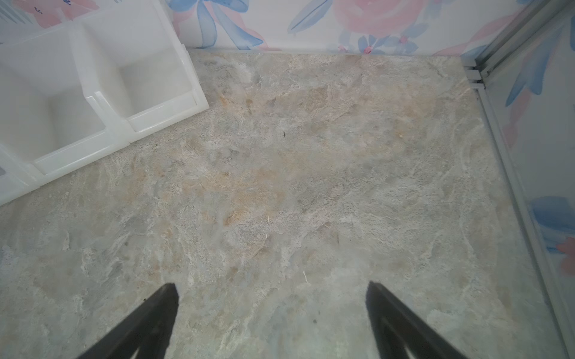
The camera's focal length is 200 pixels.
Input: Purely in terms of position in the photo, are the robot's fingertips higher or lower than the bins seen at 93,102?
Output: Lower.
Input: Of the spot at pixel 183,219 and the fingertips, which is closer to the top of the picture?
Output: The spot at pixel 183,219.
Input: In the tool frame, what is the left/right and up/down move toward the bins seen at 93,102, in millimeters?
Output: Left by 232 mm; up by 56 mm.
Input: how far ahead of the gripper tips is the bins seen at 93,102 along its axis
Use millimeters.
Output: 201 mm.
